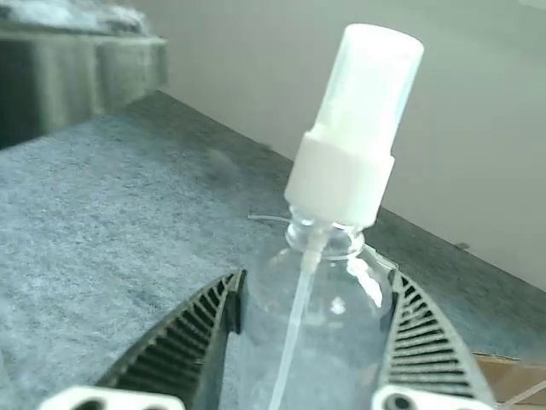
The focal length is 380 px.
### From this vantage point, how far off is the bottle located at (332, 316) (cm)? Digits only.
9.1

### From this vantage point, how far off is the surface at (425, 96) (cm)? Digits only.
40.8

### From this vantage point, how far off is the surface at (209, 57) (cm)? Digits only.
51.5

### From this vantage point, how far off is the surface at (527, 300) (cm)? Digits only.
39.7

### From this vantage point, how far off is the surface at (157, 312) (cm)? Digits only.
25.0

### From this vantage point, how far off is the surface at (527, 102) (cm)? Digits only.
36.8

